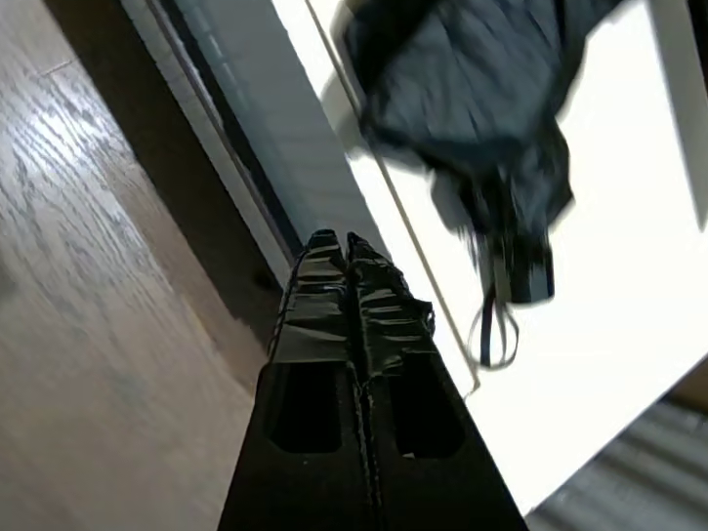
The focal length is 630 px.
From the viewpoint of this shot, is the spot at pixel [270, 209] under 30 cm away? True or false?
False
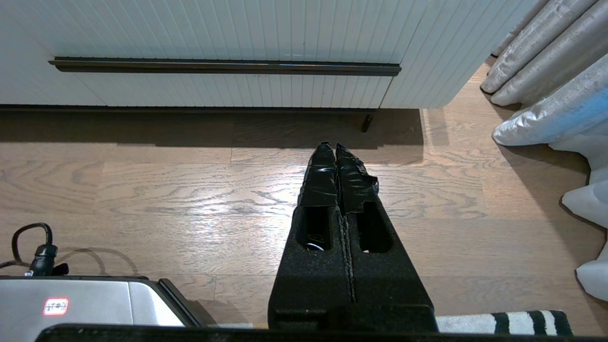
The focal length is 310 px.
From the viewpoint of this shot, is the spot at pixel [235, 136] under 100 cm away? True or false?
True
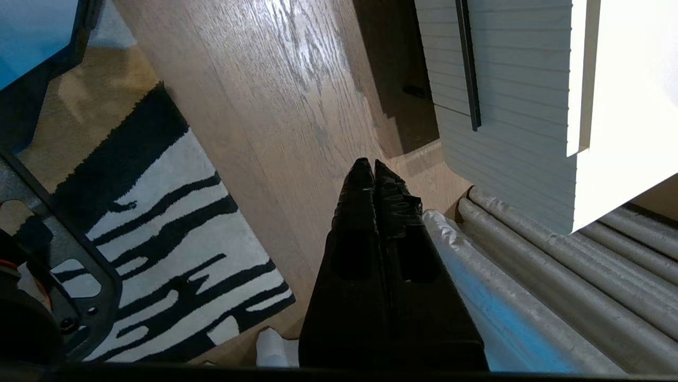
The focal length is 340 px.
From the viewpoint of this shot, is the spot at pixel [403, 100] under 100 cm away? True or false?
True
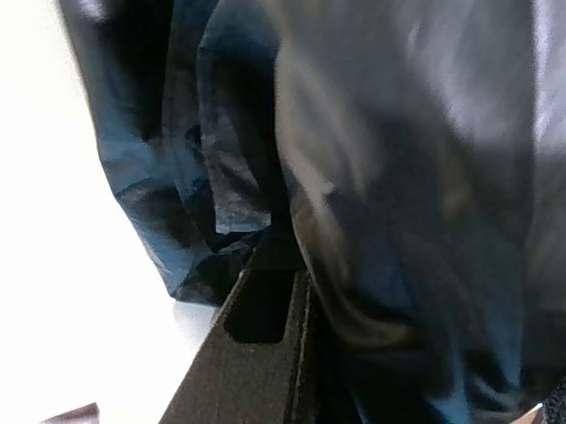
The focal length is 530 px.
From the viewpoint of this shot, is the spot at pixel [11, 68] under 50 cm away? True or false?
True
